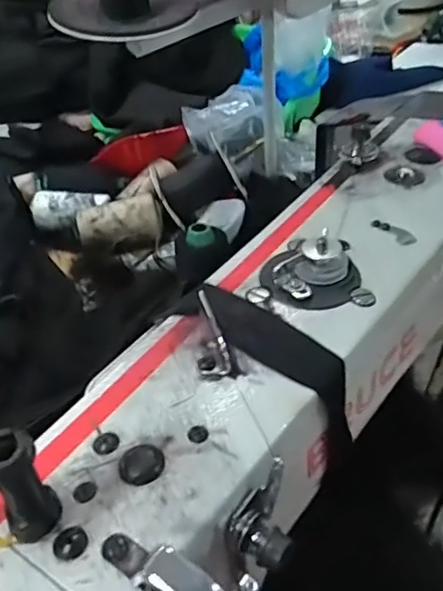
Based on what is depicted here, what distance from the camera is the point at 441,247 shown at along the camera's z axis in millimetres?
320

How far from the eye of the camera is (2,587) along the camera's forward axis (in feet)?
0.614

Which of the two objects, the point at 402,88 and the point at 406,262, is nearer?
the point at 406,262

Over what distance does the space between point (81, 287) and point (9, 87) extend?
0.559 meters

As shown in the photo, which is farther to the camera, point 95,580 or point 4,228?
point 4,228

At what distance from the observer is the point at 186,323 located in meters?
0.278

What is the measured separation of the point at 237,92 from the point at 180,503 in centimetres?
72.6

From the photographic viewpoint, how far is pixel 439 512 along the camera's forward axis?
1.364ft

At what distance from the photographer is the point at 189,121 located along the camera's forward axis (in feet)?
2.373

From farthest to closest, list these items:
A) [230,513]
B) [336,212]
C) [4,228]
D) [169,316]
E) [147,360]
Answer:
1. [4,228]
2. [336,212]
3. [169,316]
4. [147,360]
5. [230,513]

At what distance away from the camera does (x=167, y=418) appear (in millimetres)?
232

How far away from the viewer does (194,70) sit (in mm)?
988

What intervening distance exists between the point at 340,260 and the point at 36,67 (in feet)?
3.057

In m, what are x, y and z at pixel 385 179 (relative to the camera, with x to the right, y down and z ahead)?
(0.112, -0.079, 0.374)

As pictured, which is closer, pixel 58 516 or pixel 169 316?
pixel 58 516

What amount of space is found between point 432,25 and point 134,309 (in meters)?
1.239

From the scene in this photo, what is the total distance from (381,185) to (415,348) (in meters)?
0.112

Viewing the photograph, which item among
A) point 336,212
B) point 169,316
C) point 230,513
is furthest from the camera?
point 336,212

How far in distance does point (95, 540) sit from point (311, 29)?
82.4 cm

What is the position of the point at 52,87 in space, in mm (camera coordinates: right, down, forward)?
(-316, -392, 1060)

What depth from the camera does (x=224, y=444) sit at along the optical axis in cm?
22.3

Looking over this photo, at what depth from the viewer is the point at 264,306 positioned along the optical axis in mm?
282

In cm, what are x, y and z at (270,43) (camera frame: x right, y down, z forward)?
(6.0, -30.8, 67.2)
